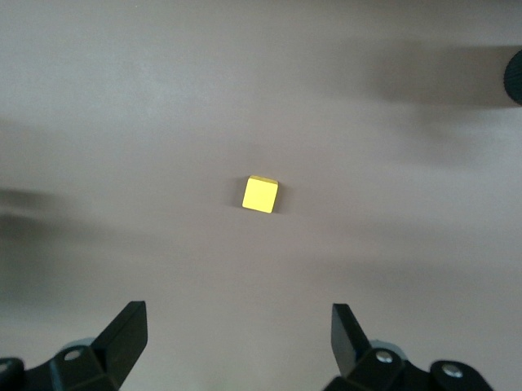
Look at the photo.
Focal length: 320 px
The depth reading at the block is 52cm.
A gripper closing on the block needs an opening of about 5cm.
